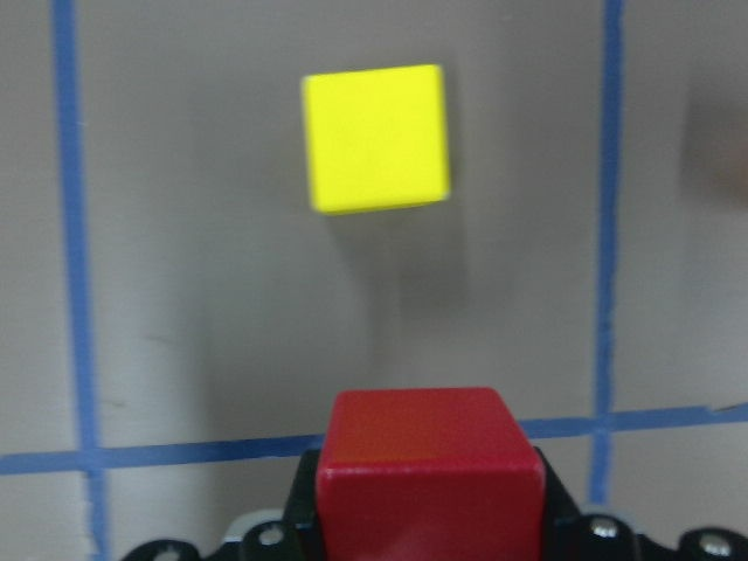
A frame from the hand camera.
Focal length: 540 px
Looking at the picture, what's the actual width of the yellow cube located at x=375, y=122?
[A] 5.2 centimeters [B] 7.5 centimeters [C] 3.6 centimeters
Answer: [A] 5.2 centimeters
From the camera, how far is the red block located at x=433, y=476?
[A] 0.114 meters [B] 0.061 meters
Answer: [A] 0.114 meters
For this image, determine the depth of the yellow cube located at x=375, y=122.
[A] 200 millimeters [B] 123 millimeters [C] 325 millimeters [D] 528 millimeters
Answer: [A] 200 millimeters
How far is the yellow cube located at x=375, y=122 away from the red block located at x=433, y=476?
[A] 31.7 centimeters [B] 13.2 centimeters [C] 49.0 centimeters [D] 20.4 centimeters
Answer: [B] 13.2 centimeters
